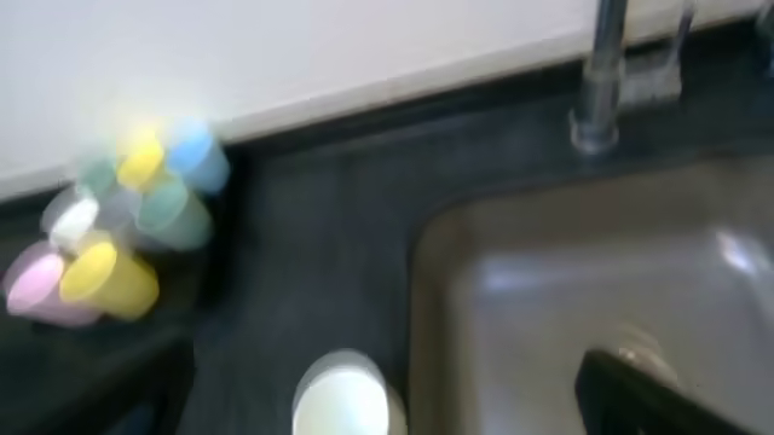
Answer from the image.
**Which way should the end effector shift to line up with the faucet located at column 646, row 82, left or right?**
right

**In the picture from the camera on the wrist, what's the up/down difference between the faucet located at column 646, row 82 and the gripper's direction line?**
0.012 m up

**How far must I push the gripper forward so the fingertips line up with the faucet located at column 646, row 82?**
approximately 0.351 m

